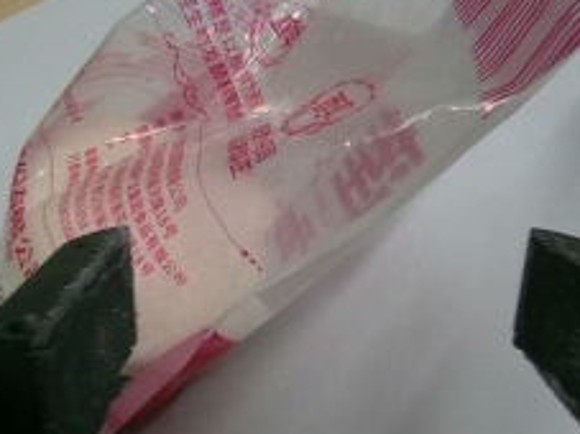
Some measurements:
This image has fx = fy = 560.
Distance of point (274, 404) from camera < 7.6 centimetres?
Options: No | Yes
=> No
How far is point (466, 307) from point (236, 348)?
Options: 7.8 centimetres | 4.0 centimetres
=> 7.8 centimetres
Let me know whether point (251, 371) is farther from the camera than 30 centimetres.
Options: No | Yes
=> No
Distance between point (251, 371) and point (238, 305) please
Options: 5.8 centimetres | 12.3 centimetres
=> 5.8 centimetres
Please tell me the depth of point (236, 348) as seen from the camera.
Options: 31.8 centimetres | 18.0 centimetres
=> 18.0 centimetres
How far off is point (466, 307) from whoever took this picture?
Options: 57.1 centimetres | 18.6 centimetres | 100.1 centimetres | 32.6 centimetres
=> 18.6 centimetres
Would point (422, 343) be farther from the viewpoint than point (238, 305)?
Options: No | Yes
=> Yes
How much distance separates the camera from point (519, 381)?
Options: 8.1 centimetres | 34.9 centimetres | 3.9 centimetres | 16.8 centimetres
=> 16.8 centimetres
